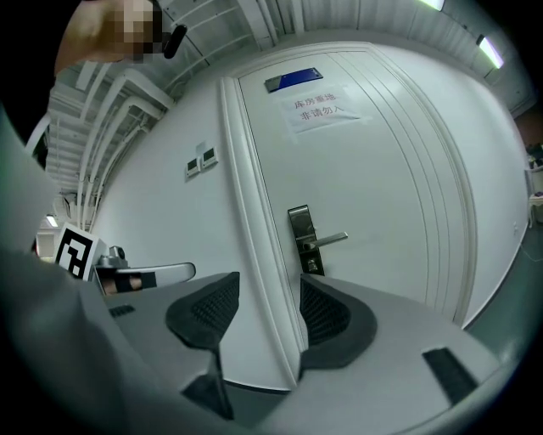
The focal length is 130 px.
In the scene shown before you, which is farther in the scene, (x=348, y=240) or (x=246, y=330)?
(x=246, y=330)

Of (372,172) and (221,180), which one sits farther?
(221,180)

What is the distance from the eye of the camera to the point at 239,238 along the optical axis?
483 mm

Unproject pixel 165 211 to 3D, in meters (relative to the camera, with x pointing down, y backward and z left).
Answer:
(-0.023, -0.618, 0.615)

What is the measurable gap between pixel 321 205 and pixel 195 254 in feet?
1.937

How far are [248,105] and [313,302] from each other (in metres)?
0.761

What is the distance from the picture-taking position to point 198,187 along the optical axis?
0.553 metres

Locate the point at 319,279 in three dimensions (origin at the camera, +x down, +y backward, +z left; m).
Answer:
(0.044, -0.079, -0.032)

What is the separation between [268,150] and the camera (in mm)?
478

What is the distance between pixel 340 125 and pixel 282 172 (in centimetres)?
30.7

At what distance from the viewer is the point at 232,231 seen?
49.3 cm

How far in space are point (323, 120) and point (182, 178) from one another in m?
0.727

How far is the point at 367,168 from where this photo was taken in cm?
38.2

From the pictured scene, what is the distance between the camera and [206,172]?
0.545 meters

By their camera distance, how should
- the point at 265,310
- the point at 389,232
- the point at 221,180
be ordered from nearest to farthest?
the point at 389,232 < the point at 265,310 < the point at 221,180

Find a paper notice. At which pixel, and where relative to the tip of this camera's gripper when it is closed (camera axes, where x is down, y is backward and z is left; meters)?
(321, 109), offset (-0.497, -0.321, -0.213)

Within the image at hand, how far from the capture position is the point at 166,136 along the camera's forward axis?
0.683 m

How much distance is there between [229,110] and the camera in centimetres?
51.4

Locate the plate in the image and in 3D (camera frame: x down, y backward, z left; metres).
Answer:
(303, 238), at (0.078, -0.420, -0.106)
